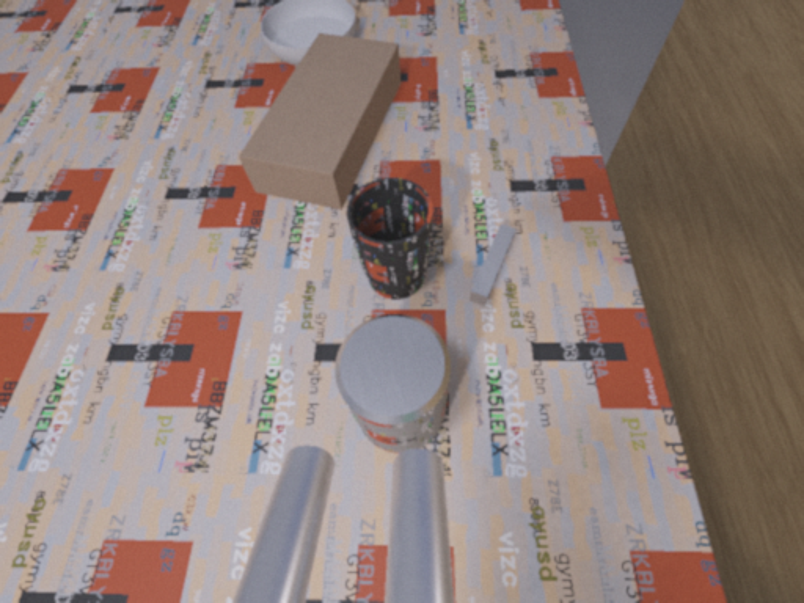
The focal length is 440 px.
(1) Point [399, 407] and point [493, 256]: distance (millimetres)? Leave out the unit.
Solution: 209
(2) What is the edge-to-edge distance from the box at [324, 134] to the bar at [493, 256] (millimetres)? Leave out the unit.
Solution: 167
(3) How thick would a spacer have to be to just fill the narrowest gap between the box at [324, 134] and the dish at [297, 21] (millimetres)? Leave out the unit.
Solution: 11
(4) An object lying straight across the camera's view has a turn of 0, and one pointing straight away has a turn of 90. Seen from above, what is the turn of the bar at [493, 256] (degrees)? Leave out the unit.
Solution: 65
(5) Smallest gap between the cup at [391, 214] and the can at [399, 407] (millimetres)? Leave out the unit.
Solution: 63
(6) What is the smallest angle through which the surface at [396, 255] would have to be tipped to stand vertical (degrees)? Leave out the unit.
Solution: 1
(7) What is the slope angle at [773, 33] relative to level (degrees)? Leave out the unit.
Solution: 90
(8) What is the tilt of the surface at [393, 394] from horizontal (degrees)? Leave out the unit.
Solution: 0
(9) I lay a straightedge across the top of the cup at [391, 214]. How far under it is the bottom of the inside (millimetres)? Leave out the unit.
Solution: 96
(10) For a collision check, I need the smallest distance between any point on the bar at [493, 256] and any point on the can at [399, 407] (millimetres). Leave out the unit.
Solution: 85
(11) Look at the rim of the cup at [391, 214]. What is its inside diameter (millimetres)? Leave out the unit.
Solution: 63
